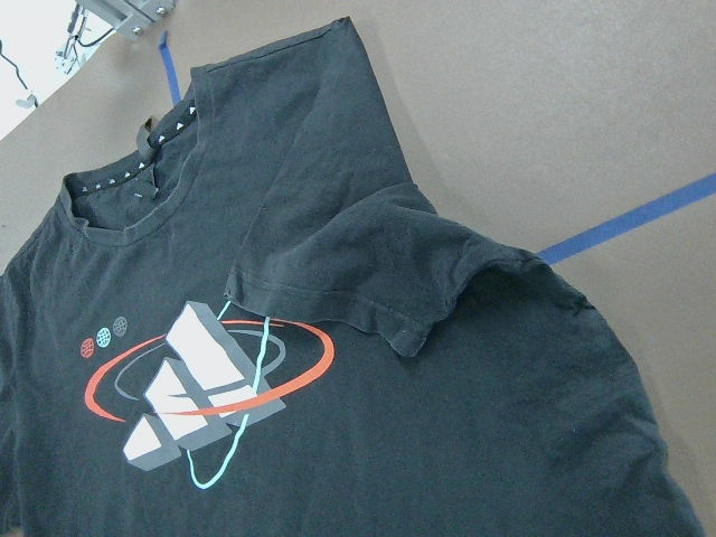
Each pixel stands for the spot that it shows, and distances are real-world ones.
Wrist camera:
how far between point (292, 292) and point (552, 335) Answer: 16.8 cm
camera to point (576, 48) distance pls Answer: 32.0 cm
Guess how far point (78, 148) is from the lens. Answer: 54.0 cm
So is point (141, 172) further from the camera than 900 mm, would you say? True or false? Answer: false
